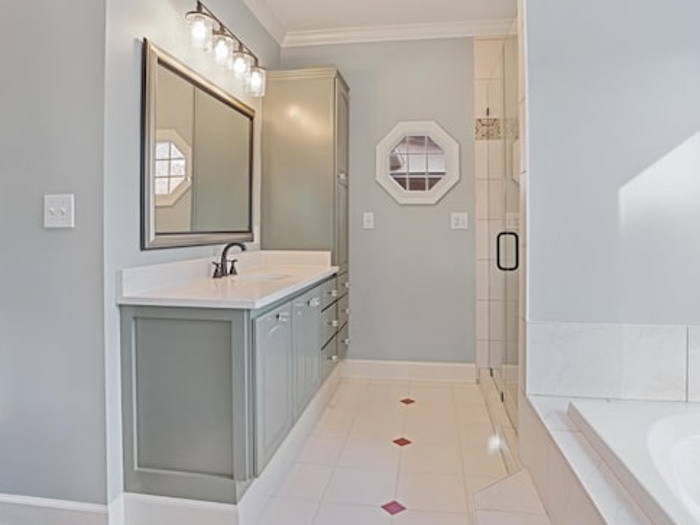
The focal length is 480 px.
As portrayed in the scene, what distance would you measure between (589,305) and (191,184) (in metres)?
1.77

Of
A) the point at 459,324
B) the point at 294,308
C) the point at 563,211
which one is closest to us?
the point at 563,211

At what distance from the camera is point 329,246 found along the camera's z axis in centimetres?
318

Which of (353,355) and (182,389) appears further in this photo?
(353,355)

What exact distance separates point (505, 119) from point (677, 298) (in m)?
1.35

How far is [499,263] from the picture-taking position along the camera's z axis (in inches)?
104

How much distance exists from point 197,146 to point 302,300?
894 millimetres

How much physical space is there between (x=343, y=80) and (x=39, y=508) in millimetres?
2997

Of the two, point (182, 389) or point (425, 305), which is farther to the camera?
point (425, 305)

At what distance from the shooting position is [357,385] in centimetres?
341

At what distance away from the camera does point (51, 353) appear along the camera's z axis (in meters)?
1.72

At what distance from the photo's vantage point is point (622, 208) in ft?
5.34

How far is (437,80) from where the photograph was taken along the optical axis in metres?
3.48

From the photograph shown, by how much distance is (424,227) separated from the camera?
351 centimetres

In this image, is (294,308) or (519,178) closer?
(519,178)

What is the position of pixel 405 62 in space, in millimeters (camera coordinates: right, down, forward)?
(405, -1440, 3512)

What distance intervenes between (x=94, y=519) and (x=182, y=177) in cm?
139

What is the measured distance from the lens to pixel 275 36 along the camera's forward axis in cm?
346

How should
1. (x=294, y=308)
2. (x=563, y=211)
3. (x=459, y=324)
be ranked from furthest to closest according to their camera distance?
(x=459, y=324), (x=294, y=308), (x=563, y=211)

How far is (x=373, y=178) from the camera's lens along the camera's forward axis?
11.7ft

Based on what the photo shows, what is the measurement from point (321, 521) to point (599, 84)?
1.85 m

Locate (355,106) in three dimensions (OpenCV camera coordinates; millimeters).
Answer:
(41, -1147, 3581)

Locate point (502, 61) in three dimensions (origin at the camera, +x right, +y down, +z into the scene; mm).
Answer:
(872, -1145, 2759)
